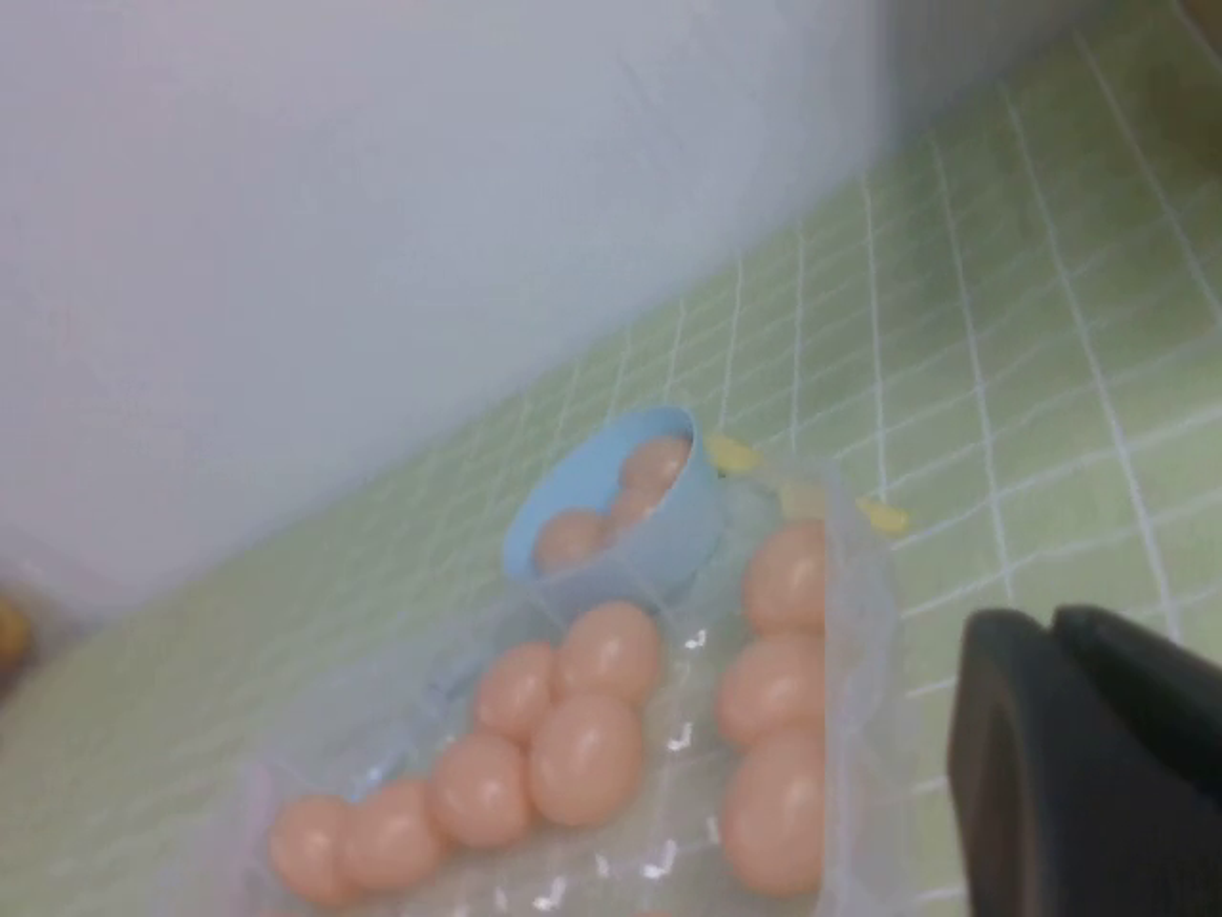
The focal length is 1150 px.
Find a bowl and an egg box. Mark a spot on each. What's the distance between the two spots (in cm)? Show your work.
Bowl: at (655, 554), depth ~ 52.5 cm
Egg box: at (375, 721), depth ~ 63.3 cm
Gap in the image plane ~ 17.8 cm
Depth gap = 63.3 - 52.5 = 10.8 cm
Total distance = sqrt(gap in the image plane**2 + depth gap**2) = sqrt(17.8**2 + 10.8**2) = 20.8 cm
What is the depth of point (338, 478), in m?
0.990
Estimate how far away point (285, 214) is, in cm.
83.8
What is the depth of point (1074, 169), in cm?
59.9
